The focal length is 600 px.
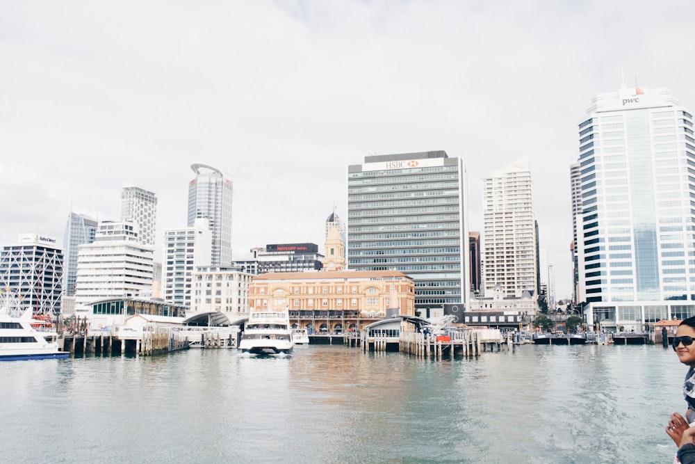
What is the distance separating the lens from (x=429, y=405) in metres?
45.8

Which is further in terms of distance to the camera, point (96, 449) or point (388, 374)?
point (388, 374)

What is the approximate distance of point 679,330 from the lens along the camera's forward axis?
406 inches

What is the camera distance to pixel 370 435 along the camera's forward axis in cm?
3525

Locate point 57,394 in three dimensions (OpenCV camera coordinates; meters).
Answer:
(-24.31, 13.57, 50.59)

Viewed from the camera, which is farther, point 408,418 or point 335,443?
point 408,418

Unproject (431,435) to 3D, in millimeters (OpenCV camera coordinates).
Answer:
(4915, 11951, 35438)

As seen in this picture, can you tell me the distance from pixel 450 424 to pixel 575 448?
27.7 feet

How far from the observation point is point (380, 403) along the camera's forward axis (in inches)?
1831

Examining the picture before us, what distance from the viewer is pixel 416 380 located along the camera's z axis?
62.0 metres

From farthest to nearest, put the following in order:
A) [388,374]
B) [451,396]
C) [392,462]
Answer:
[388,374], [451,396], [392,462]

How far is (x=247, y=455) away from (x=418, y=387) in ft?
91.3

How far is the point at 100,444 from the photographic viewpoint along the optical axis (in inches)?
1315

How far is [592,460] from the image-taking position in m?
30.5

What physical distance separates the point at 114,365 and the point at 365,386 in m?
38.5

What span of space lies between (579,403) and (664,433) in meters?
11.0

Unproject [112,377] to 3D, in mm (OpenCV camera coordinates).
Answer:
(-24826, 15328, 63719)

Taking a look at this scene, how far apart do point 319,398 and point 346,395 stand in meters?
2.58

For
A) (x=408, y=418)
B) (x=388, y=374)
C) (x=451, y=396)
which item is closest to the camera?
(x=408, y=418)

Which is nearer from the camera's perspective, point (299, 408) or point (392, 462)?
point (392, 462)

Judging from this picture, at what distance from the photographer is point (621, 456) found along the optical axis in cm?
3150

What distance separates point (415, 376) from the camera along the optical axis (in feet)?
220

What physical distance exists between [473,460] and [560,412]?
15.6 metres
